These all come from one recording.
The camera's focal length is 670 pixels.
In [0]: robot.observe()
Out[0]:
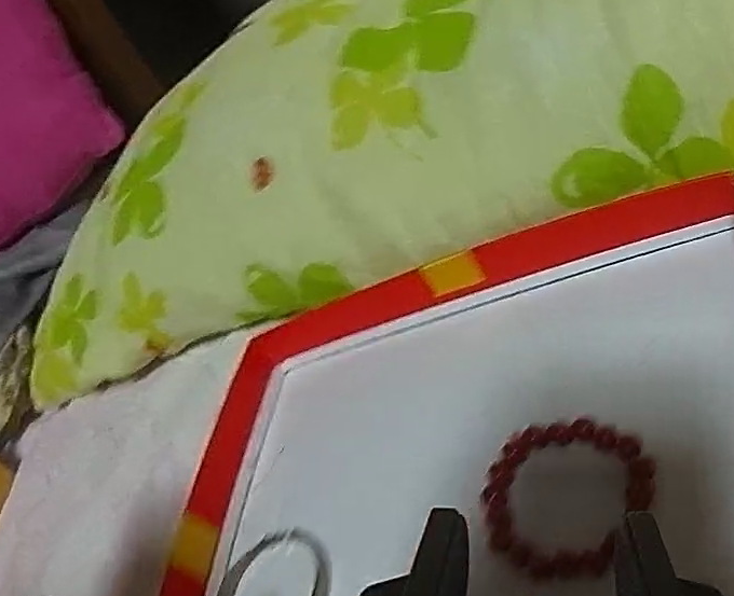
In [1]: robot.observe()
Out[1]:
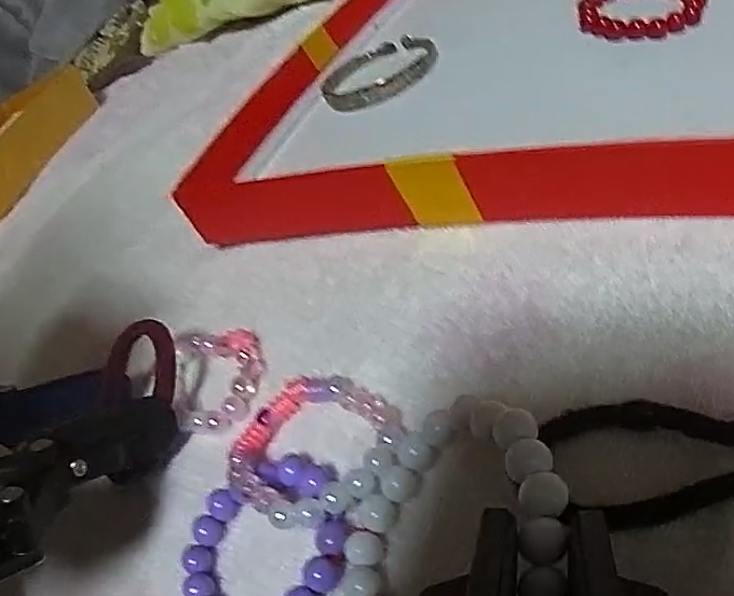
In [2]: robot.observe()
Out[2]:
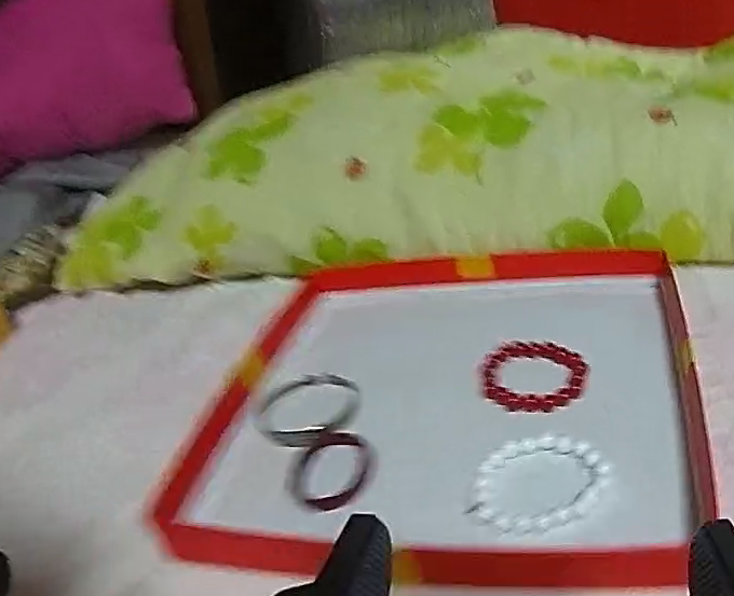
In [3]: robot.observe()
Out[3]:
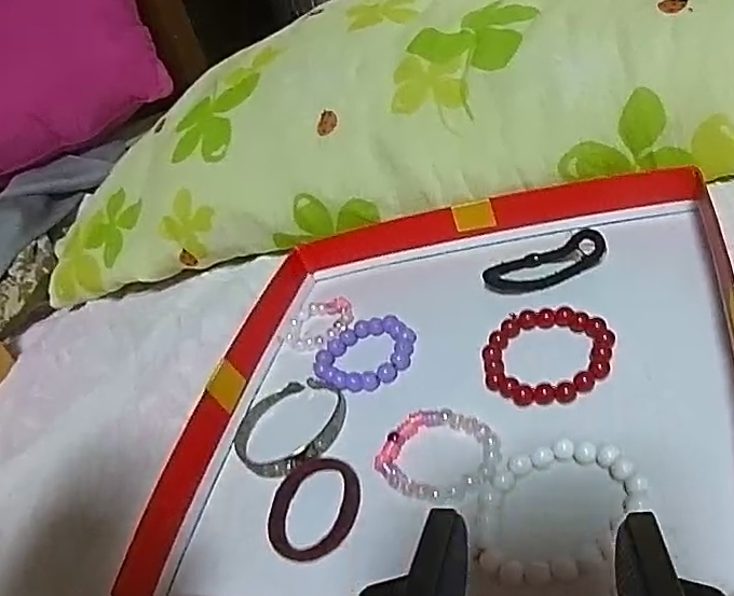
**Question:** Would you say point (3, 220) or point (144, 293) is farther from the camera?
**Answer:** point (3, 220)

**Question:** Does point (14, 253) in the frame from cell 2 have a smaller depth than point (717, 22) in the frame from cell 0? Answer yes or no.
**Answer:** no

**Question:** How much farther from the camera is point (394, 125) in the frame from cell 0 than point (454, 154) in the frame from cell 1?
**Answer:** 14.5 cm

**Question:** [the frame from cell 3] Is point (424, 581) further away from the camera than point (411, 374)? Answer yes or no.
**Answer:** no

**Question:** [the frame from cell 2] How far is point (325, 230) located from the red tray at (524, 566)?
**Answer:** ~36.4 cm

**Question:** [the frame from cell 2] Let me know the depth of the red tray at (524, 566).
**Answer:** ~24.1 cm

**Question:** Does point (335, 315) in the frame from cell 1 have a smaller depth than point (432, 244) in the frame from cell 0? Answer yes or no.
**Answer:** yes

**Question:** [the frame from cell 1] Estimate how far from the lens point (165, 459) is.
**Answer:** ~21.9 cm

